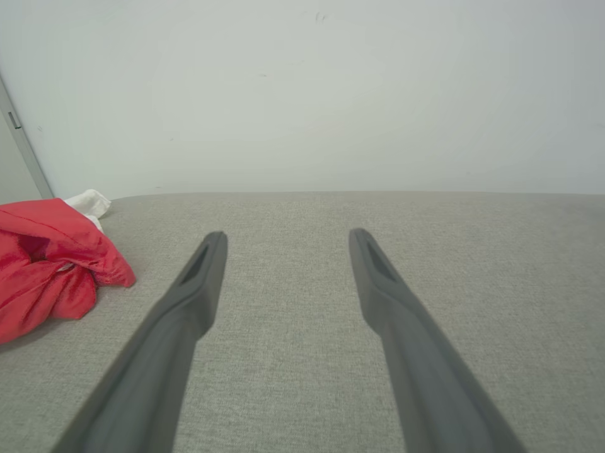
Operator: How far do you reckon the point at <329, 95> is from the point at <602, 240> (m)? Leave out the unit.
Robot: 0.465
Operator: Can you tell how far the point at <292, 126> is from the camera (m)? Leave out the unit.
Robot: 0.616
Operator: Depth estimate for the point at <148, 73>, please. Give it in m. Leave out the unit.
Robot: 0.581
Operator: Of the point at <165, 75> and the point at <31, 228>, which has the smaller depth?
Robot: point at <31, 228>
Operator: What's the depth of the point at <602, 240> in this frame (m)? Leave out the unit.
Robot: 0.334
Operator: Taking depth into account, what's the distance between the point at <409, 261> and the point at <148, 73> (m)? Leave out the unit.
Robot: 0.590
